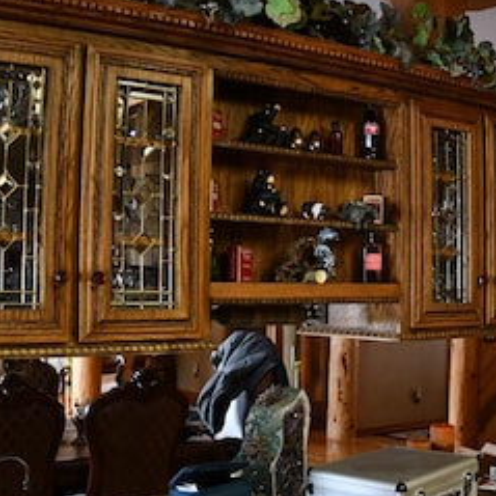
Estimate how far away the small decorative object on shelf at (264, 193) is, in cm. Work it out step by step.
Edge pixels: (265, 169), (265, 216)
Actual size: about 15.3 cm
Apparent size = 216 - 169 = 47 px
Focal length: about 1020 px
Distance = focal length * actual size / apparent size = 1020 * 15.3 / 47 = 332.0 cm
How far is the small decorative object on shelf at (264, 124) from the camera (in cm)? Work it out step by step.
Edge pixels: (241, 134), (294, 134)
Actual size: about 17.0 cm
Apparent size = 294 - 241 = 53 px
Distance = focal length * actual size / apparent size = 1020 * 17.0 / 53 = 327.2 cm
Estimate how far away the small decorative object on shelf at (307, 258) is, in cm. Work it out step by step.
Edge pixels: (277, 261), (337, 261)
Actual size: about 20.0 cm
Apparent size = 337 - 277 = 60 px
Distance = focal length * actual size / apparent size = 1020 * 20.0 / 60 = 340.0 cm
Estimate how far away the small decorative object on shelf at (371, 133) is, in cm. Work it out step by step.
Edge pixels: (371, 106), (371, 160)
Actual size: about 18.3 cm
Apparent size = 160 - 106 = 54 px
Distance = focal length * actual size / apparent size = 1020 * 18.3 / 54 = 345.7 cm
